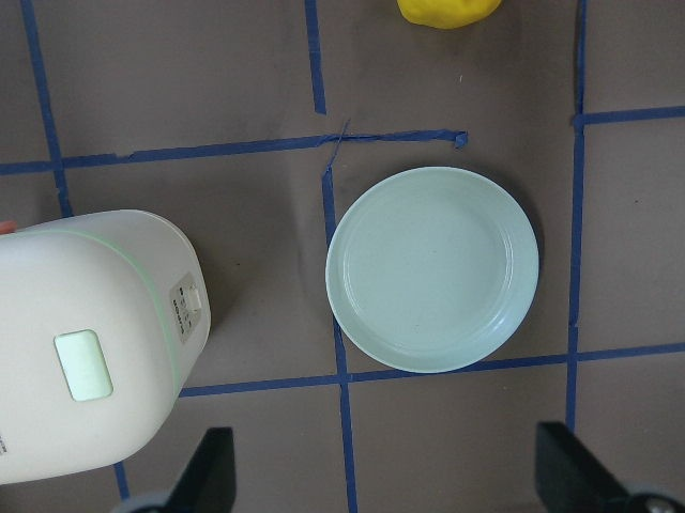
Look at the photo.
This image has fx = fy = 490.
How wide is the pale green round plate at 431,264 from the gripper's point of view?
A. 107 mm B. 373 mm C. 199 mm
C. 199 mm
